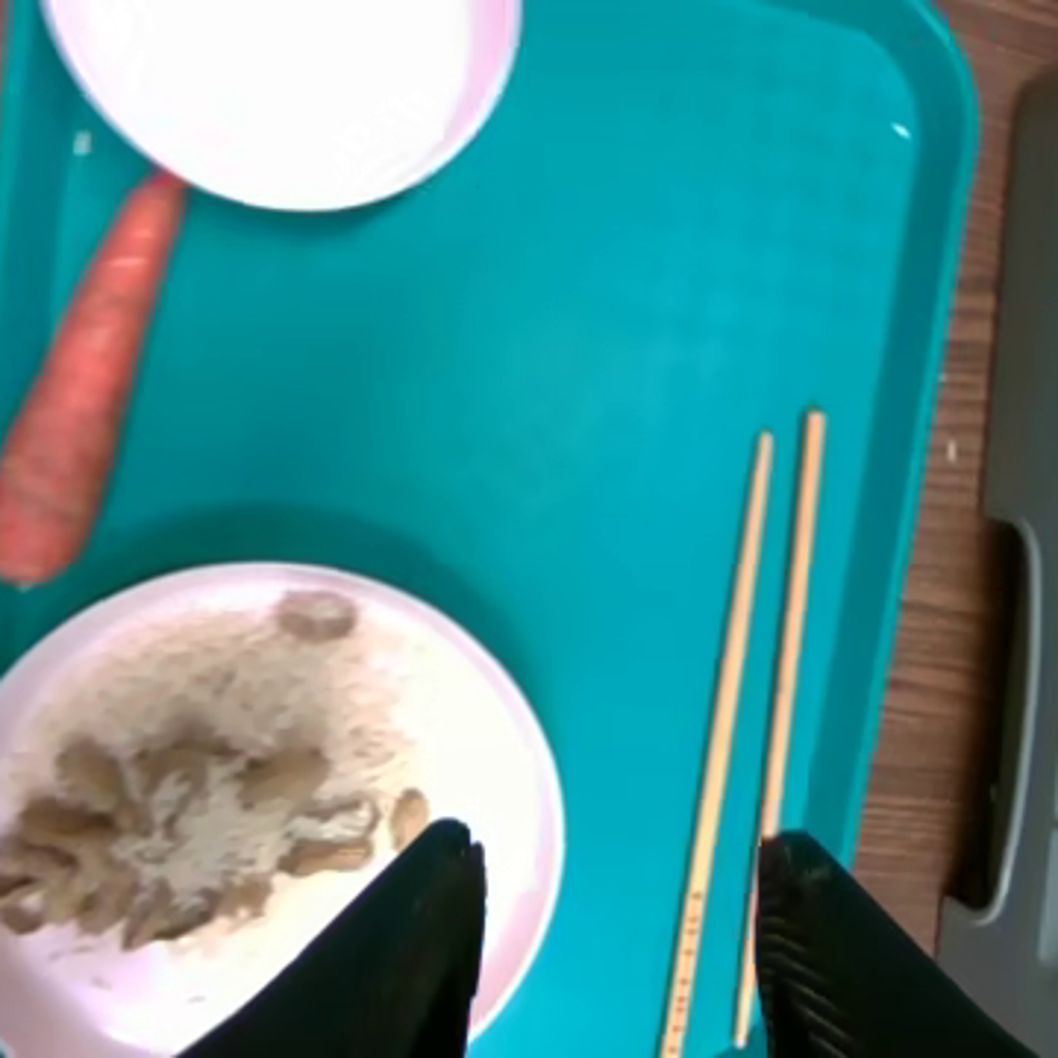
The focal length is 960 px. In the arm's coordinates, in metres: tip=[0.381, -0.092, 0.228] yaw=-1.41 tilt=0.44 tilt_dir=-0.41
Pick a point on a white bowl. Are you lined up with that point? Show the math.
White bowl: at (283, 86)
Spot straight below the gripper: (446, 572)
Error right in the picture ~ -0.048 m
Error up in the picture ~ 0.148 m
Picture right, in the arm's axes = (cos(yaw), sin(yaw)) = (cos(-1.41), sin(-1.41)) = (0.160, -0.987)
Picture up, in the arm's axes = (-sin(yaw), cos(yaw)) = (0.987, 0.160)
Move = error right * picture right + error up * picture up = -0.048 * (0.160, -0.987) + 0.148 * (0.987, 0.160) = (0.138, 0.071) m
New position = tip + move = (0.381, -0.092) + (0.138, 0.071) = (0.519, -0.021) m
Distance to move = sqrt(0.138**2 + 0.071**2) = 0.155 m
Lined up (within 0.02 m)? 0.155 >= 0.02, so no
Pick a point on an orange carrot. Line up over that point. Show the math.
Orange carrot: at (77, 383)
Spot straight below the gripper: (446, 572)
Error right in the picture ~ -0.104 m
Error up in the picture ~ 0.059 m
Picture right, in the arm's axes = (cos(yaw), sin(yaw)) = (cos(-1.41), sin(-1.41)) = (0.160, -0.987)
Picture up, in the arm's axes = (-sin(yaw), cos(yaw)) = (0.987, 0.160)
Move = error right * picture right + error up * picture up = -0.104 * (0.160, -0.987) + 0.059 * (0.987, 0.160) = (0.042, 0.112) m
New position = tip + move = (0.381, -0.092) + (0.042, 0.112) = (0.423, 0.020) m
Distance to move = sqrt(0.042**2 + 0.112**2) = 0.120 m
Already lined up (within 0.02 m)? 0.120 >= 0.02, so no
